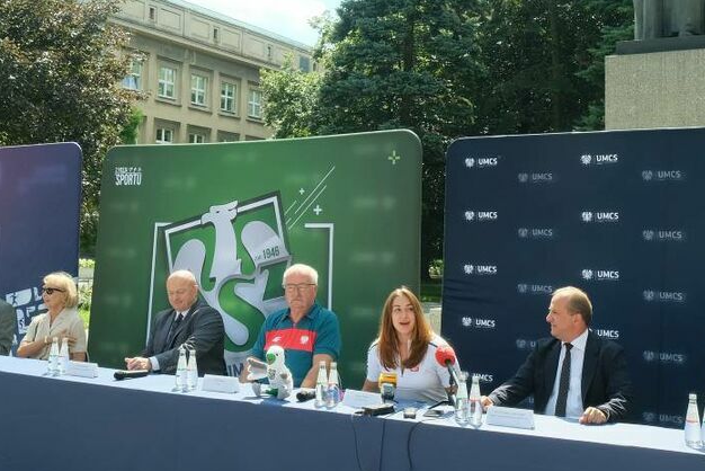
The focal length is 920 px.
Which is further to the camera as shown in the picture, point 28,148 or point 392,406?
point 28,148

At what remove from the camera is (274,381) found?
480 centimetres

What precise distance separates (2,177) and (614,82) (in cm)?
543

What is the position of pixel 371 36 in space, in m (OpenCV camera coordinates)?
(0.48, -5.09, 23.30)

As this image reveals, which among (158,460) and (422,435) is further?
(158,460)

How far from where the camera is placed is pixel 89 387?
16.9 ft

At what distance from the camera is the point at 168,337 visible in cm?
648

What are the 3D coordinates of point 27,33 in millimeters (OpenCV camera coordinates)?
(-7837, -4898, 22333)

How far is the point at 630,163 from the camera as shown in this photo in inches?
219

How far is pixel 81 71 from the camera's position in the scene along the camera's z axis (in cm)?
2317

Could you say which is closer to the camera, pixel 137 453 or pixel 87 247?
pixel 137 453

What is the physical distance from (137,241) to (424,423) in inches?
177

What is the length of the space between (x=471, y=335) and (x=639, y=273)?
127 cm

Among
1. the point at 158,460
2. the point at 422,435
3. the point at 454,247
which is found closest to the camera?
the point at 422,435

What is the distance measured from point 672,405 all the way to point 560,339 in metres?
0.84

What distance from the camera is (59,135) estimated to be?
22.5 meters

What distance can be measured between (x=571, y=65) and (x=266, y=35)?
1414 inches

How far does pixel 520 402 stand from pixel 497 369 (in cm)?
63

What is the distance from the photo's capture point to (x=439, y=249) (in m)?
25.0

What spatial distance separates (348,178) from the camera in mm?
6707

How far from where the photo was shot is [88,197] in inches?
888

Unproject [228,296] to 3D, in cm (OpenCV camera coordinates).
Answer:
(-96, 47, 733)

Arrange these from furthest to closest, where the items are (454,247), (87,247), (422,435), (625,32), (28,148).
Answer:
(87,247) > (625,32) > (28,148) > (454,247) > (422,435)
